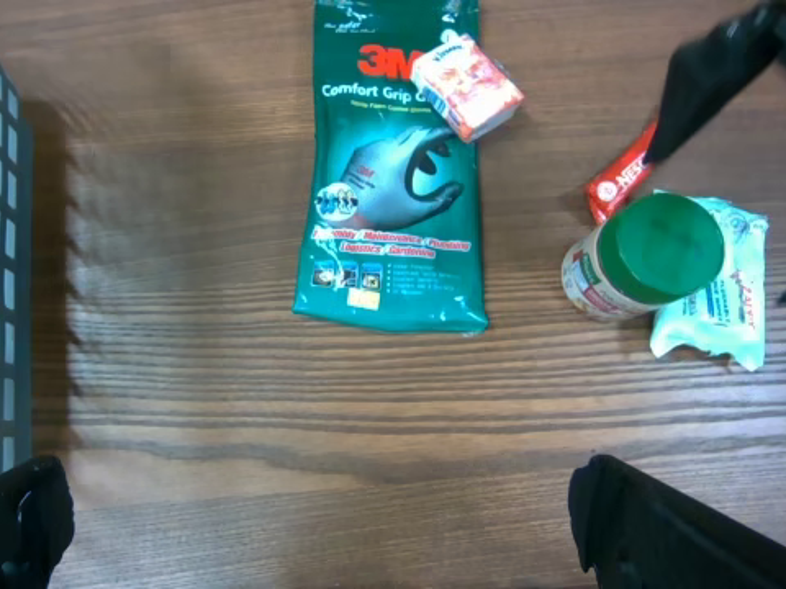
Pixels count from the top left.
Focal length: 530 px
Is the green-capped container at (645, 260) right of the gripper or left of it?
right
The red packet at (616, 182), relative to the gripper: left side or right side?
right
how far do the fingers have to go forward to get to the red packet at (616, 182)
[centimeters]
33.0cm
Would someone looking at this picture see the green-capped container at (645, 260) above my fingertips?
yes
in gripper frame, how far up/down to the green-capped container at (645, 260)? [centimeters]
4.6cm down
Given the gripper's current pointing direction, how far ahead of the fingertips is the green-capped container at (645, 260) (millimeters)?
218mm
